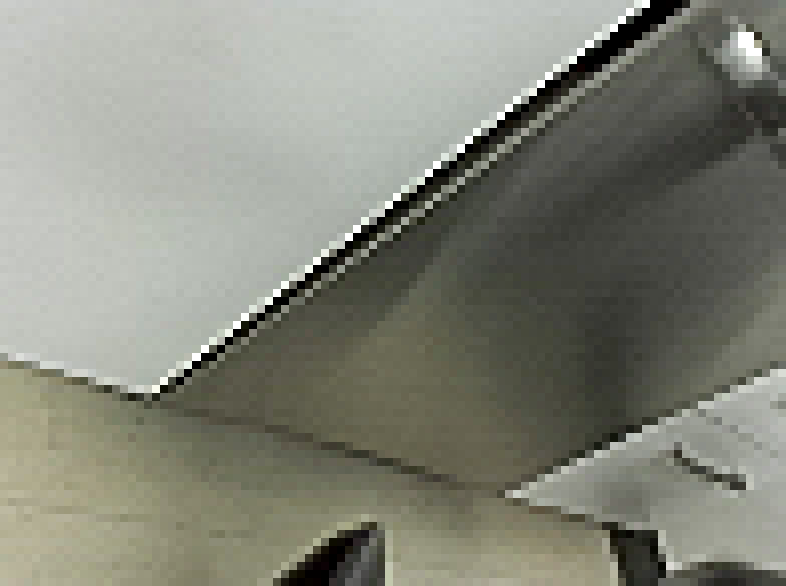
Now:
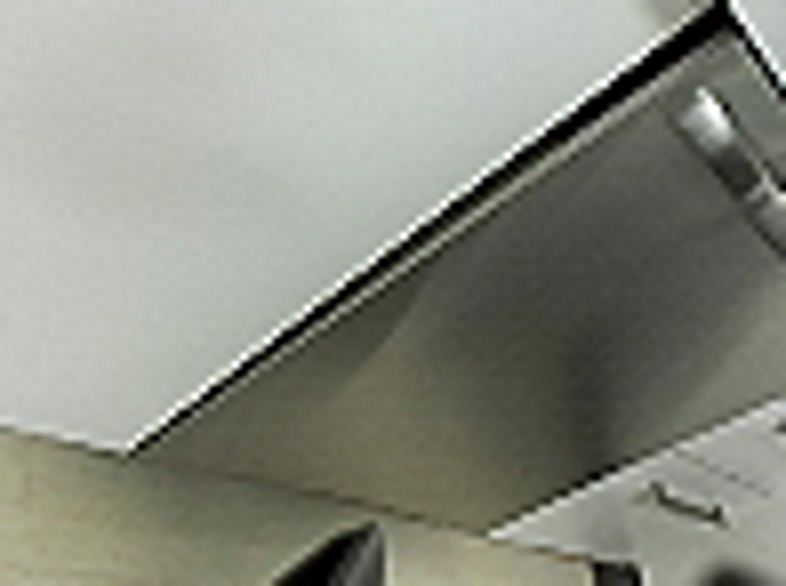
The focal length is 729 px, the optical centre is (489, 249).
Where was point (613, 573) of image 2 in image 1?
[630, 538]
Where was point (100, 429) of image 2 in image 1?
[124, 371]
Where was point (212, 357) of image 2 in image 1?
[233, 301]
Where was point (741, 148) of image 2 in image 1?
[773, 81]
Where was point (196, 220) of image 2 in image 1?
[221, 154]
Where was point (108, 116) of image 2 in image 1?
[134, 41]
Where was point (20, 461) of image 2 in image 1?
[49, 400]
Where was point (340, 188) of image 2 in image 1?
[365, 121]
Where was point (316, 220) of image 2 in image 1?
[341, 156]
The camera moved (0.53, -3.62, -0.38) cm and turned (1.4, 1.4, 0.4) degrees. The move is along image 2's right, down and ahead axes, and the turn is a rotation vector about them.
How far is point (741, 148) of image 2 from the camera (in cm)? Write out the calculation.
Same point in image 1: (773, 81)
Lens distortion: small
Without the rotation = (773, 81) rotated by (-1.4, -1.4, -0.4) degrees = (750, 99)
Disparity in y = 99 - 148 = -49 px
Pixels from centre = 99 - 249 = -150 px
Depth = (focal length * move down - pixels from centre * move ahead) / disparity = (729 * (-3.62) - (-150) * (-0.38)) / (-49) = (-2638.98 - 57) / (-49) = -2695.98 / (-49) = 55.0 cm
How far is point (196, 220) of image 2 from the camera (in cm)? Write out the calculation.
Same point in image 1: (221, 154)
Lens distortion: small
Without the rotation = (221, 154) rotated by (-1.4, -1.4, -0.4) degrees = (201, 173)
Disparity in y = 173 - 220 = -47 px
Pixels from centre = 173 - 249 = -76 px
Depth = (focal length * move down - pixels from centre * move ahead) / disparity = (729 * (-3.62) - (-76) * (-0.38)) / (-47) = (-2638.98 - 28.88) / (-47) = -2667.86 / (-47) = 56.8 cm
